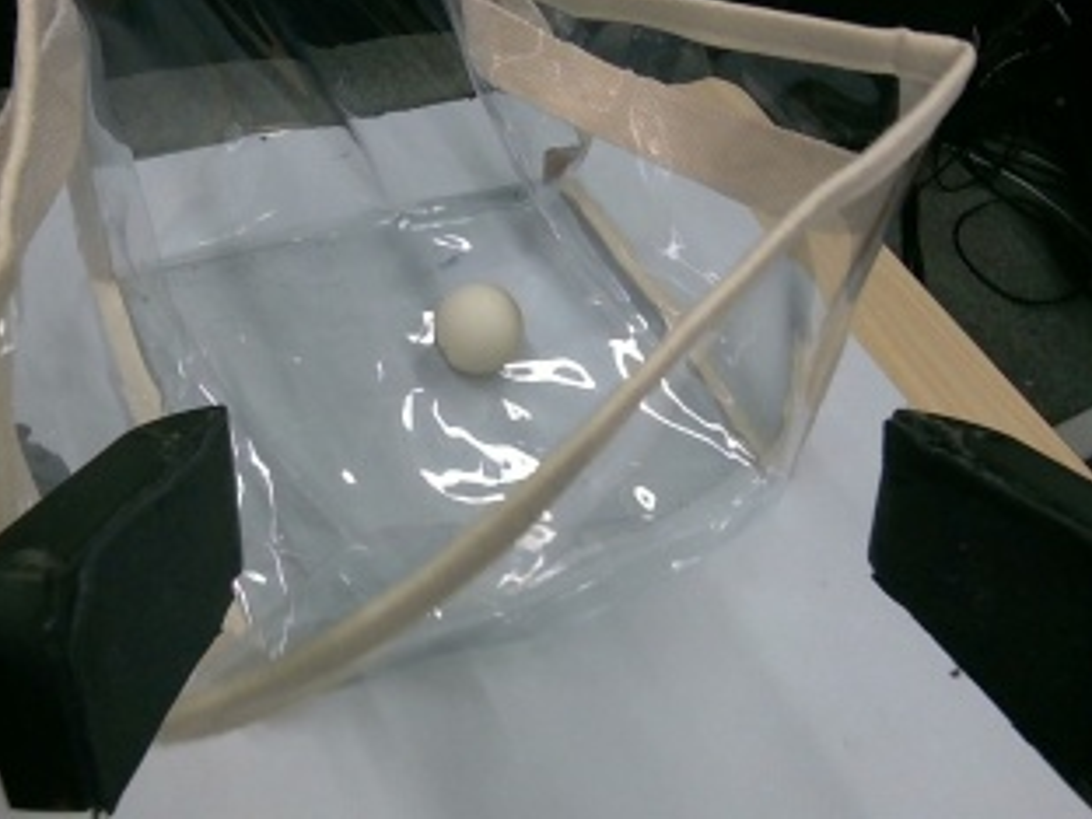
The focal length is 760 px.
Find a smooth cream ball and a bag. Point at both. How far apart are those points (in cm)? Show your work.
Smooth cream ball: at (481, 320), depth ≈ 33.9 cm
Bag: at (169, 285), depth ≈ 34.1 cm
Difference in the image plane ≈ 14.1 cm
Depth difference = 34.1 - 33.9 = 0.2 cm
Distance = √(difference in the image plane² + depth difference²) = √(14.1² + 0.2²) = 14.1 cm
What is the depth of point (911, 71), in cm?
18.4
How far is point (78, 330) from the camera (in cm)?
32.2
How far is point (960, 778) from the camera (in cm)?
29.0
